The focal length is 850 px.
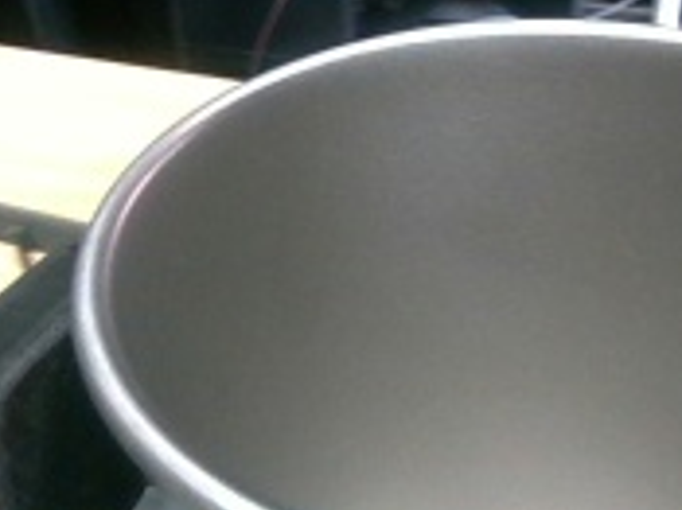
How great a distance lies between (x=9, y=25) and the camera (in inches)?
57.26

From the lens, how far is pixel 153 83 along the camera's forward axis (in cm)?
48.1

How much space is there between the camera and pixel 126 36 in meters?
1.50

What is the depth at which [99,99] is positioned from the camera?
0.47 meters

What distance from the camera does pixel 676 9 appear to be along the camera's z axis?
1.61 m

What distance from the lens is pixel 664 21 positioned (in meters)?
1.63

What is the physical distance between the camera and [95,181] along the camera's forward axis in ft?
1.31

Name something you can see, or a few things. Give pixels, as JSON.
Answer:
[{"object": "metal cup", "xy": [582, 344]}]
